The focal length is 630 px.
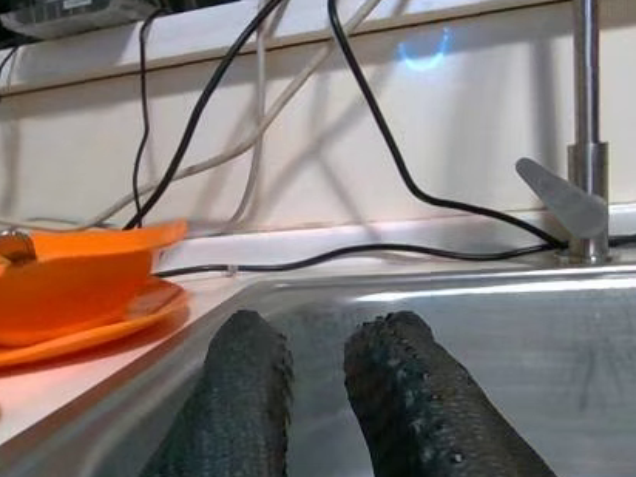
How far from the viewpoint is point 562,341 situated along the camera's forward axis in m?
0.457

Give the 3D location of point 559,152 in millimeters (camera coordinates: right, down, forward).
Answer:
(201, -71, 539)

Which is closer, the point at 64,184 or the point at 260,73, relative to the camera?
the point at 260,73

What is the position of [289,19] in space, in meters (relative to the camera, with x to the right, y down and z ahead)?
(-0.025, -0.185, 0.543)

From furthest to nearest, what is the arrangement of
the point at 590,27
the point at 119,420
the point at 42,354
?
the point at 590,27
the point at 42,354
the point at 119,420

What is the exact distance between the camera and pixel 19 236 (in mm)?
328

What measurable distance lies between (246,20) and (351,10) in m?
0.095

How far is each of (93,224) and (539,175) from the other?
0.414 meters

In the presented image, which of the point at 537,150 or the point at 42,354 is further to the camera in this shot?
the point at 537,150

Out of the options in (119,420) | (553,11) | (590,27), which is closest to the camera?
(119,420)

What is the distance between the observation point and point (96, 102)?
24.75 inches

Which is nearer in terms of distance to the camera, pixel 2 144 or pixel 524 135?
pixel 524 135

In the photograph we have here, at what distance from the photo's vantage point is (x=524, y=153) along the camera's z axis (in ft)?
1.790

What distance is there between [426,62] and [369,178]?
11.0 centimetres

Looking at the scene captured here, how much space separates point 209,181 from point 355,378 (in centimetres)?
53.6

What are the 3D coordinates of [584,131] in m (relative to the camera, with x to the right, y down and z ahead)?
(0.194, -0.077, 0.475)

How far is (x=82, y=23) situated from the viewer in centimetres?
56.9

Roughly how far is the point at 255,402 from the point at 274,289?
43.9 centimetres

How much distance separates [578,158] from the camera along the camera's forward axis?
1.569ft

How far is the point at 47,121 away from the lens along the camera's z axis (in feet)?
2.128

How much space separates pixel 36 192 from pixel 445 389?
0.676 m

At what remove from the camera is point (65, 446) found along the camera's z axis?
0.241 metres

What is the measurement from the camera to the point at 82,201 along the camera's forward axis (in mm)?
645
